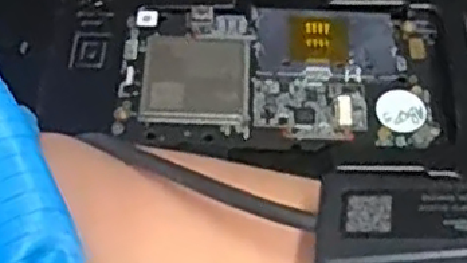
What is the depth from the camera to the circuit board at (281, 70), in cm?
34.5
